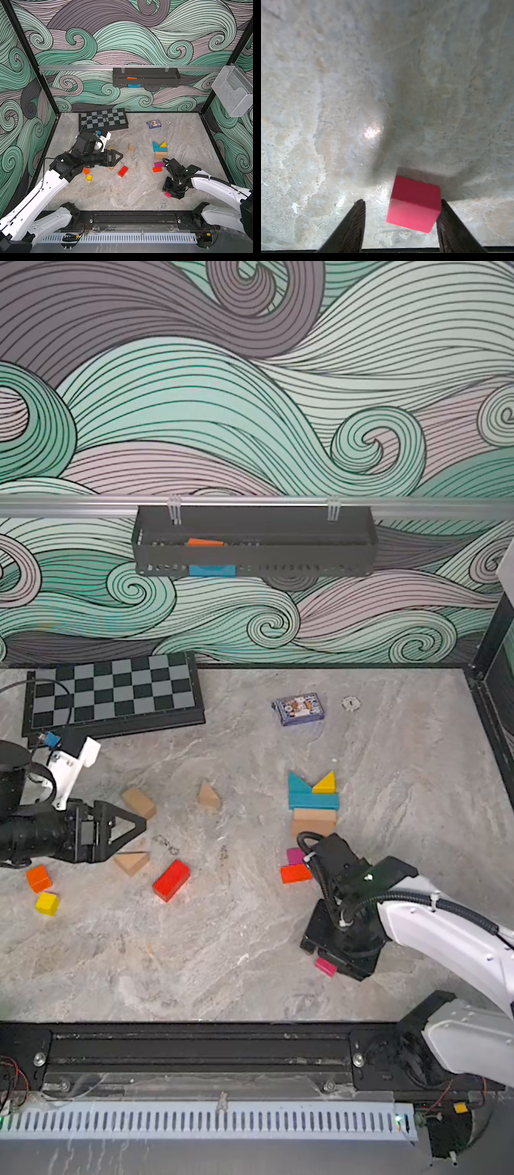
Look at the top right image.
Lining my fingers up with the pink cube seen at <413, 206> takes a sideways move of 0.007m right.
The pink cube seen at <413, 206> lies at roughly 0.085m from the camera.
